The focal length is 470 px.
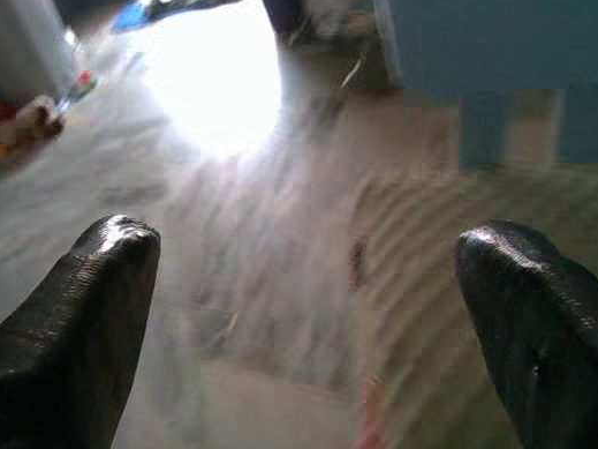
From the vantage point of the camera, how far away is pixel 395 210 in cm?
42.3

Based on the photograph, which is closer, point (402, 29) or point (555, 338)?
point (555, 338)

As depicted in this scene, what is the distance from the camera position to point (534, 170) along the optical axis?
0.445 metres

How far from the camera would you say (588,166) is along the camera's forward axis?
0.440 m

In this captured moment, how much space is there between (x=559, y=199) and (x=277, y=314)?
0.570 meters

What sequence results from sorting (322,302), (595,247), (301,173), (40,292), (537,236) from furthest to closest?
(301,173), (322,302), (595,247), (537,236), (40,292)

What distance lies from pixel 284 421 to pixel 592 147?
1.875ft

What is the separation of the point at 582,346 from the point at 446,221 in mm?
342

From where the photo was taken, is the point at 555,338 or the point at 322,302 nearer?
the point at 555,338

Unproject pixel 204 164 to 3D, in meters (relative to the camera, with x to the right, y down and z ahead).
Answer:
(-0.253, -0.159, 1.252)

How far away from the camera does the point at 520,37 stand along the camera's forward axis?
405 mm

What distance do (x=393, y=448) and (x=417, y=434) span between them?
0.017 meters

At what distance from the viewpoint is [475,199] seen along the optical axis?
41.3 centimetres

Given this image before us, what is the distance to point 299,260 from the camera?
953 millimetres

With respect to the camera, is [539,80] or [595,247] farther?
[539,80]

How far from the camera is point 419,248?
378 millimetres

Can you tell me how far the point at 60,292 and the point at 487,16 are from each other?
1.391 ft

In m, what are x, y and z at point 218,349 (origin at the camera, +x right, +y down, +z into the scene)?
(-0.145, 0.225, 0.845)

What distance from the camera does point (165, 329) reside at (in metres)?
0.888

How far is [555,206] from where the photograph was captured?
0.390 meters

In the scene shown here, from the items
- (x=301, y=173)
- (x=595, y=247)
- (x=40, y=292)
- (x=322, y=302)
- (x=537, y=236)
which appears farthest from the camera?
(x=301, y=173)

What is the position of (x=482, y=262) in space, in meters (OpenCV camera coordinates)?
(0.036, 0.008, 0.094)

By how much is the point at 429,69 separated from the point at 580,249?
193 millimetres
